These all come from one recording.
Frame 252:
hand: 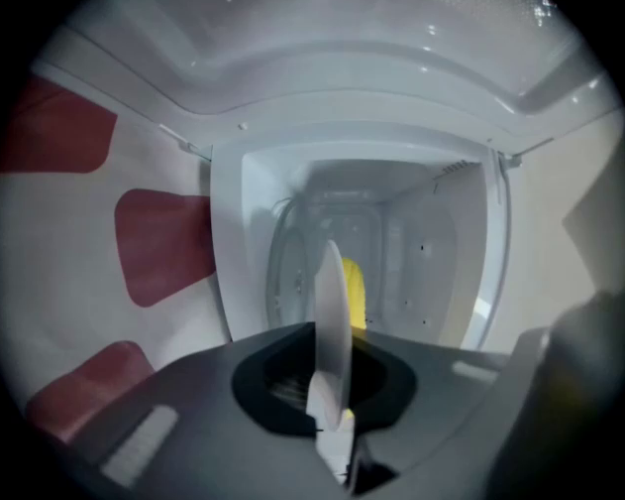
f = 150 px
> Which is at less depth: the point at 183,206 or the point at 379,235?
The point at 183,206.
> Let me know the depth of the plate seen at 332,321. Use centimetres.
Approx. 8.7cm.
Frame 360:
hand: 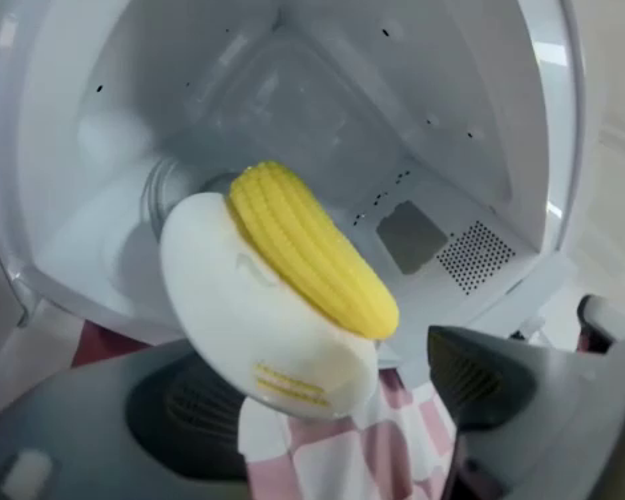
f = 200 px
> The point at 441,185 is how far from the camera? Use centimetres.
Approx. 23.6cm.
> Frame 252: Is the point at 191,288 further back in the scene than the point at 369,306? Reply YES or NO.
NO.
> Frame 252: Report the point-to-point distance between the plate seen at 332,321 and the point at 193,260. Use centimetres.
Approx. 10.8cm.
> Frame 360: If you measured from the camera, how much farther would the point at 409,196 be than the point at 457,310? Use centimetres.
Approx. 10.8cm.
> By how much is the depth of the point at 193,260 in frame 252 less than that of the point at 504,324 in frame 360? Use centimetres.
6.0cm.
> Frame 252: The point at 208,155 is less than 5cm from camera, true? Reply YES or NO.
NO.
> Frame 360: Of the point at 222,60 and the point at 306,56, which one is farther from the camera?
The point at 306,56.
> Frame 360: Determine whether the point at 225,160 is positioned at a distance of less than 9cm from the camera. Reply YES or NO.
NO.
